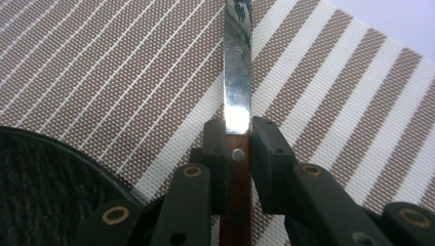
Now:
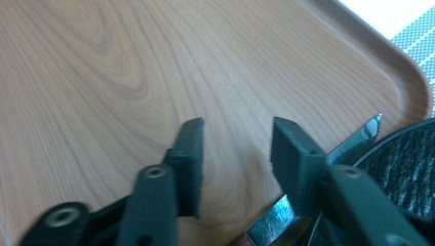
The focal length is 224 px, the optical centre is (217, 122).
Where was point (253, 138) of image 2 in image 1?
out of view
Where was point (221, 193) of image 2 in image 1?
out of view
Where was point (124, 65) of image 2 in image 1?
out of view
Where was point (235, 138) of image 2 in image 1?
out of view
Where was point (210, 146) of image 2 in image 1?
out of view
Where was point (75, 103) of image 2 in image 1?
out of view
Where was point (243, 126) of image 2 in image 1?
out of view
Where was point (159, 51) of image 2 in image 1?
out of view
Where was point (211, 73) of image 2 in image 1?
out of view
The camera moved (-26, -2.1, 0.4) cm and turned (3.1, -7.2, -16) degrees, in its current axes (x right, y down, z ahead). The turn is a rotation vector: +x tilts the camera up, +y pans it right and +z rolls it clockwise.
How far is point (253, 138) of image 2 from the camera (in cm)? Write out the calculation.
In image 1: out of view, so can't triangulate
Depth by eye ≈ 13.8 cm
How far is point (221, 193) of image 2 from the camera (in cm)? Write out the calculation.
In image 1: out of view, so can't triangulate
Depth by eye ≈ 13.1 cm
